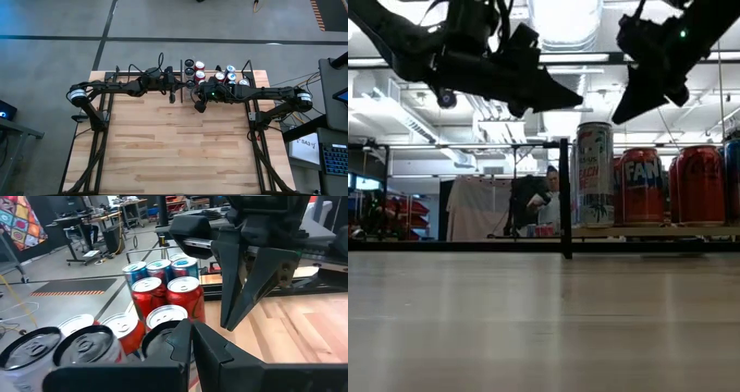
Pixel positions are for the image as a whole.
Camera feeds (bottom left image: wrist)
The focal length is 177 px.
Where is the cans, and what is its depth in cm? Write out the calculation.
Pixel: (162, 291)
Edge pixels: (135, 304), (164, 283)
Span in the image = √((164 - 135)² + (304 - 283)²) = 36 px
Actual span ≈ 6.3 cm
Distance from the camera = focal length × actual span / span in the image = 177 × 6.3 / 36 = 31.0 cm
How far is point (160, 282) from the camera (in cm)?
32.0
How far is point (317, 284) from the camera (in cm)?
47.9
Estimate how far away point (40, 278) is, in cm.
357.9
